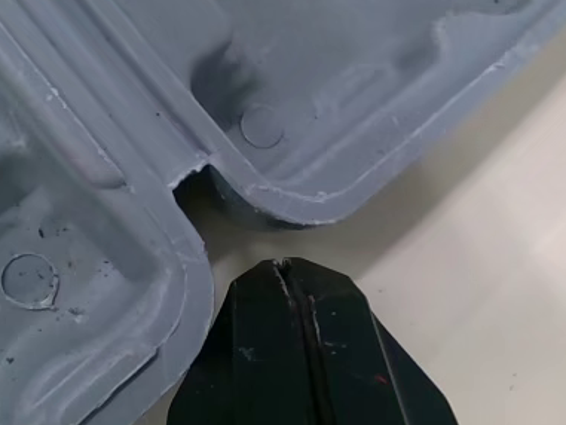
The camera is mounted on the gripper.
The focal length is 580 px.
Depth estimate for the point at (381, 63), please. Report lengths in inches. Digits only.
5
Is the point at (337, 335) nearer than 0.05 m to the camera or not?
no
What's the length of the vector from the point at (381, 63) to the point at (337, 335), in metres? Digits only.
0.06
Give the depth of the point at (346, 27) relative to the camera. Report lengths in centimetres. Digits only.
12
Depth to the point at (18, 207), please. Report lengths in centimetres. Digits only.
8
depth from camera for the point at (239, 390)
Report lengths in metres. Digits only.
0.07
